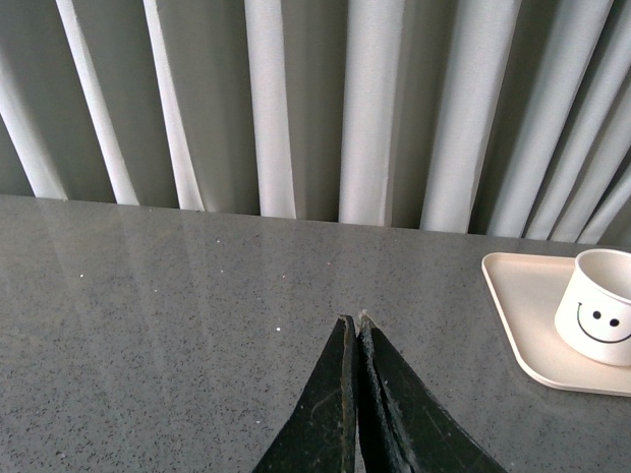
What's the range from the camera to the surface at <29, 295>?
0.485m
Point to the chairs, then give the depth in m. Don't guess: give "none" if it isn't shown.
none
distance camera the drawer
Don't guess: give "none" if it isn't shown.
none
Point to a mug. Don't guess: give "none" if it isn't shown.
<601, 307>
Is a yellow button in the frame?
no
